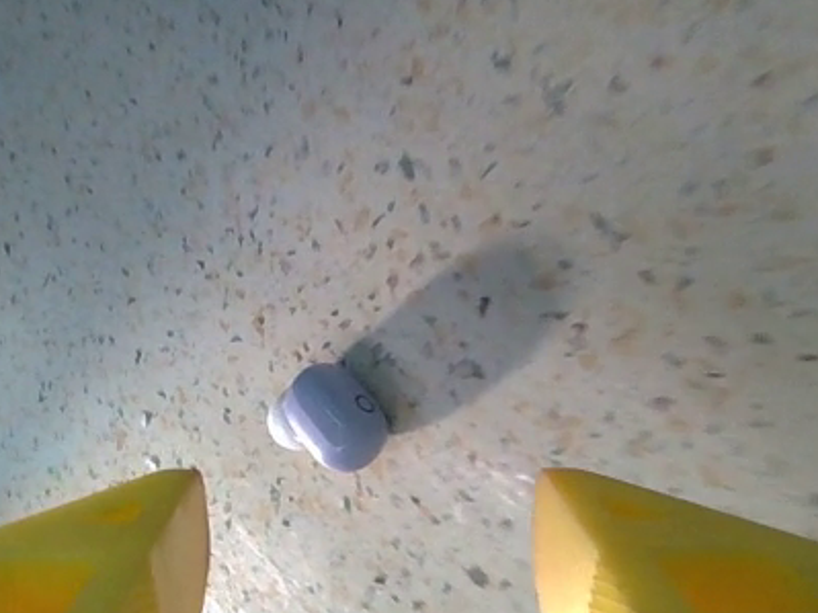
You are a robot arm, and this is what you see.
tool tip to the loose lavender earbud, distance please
0.05 m
